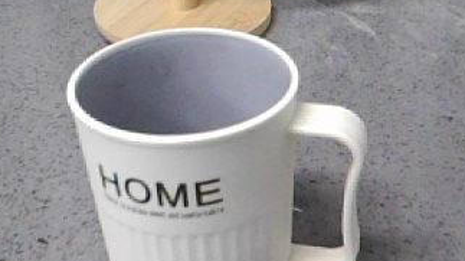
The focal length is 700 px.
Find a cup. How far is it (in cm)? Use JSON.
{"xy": [193, 183], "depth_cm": 22.3}
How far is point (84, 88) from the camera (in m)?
0.25
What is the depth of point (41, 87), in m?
0.44
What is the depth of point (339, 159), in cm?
36.3
